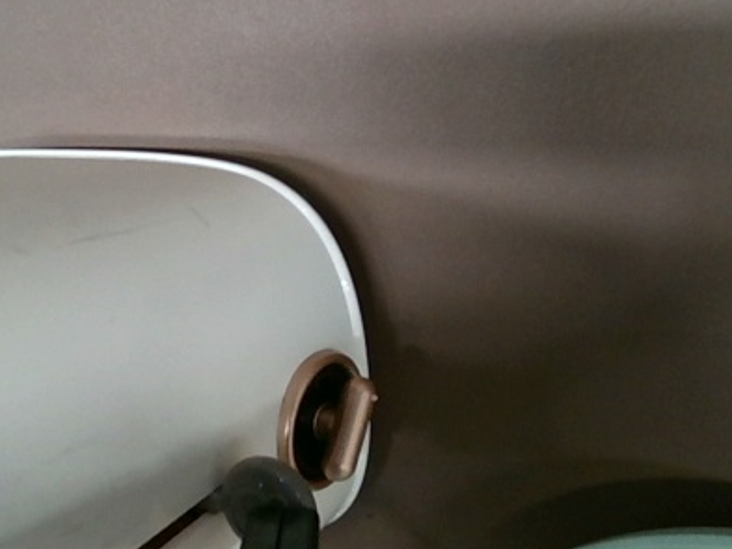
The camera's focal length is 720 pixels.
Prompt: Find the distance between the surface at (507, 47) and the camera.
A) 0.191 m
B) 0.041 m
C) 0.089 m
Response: A)

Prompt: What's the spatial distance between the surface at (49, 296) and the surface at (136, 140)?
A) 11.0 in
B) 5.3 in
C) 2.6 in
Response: B)

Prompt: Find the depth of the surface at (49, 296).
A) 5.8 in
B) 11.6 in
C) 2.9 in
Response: A)

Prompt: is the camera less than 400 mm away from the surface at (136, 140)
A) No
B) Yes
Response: B)

